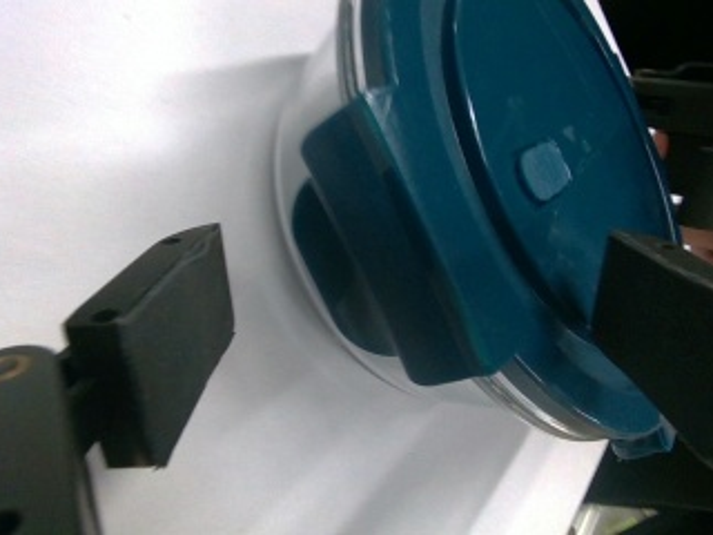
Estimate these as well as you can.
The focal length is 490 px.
Using depth, how far is point 622,299 from point 375,219?
Roughly 4.9cm.
Which one is more in the foreground, point 702,197 or point 79,371?
That's point 79,371.
is the camera less than 20cm away from point 542,130
Yes.
Has point 335,475 got more than 31cm of space between it and the camera?
No.
please estimate depth for point 388,246
Depth: 8.0cm.
Tell me the distance from the viewpoint to point 375,219.
Estimated at 8.0cm.
Say how far point 388,246 is from point 79,371.
It's about 4.8cm.
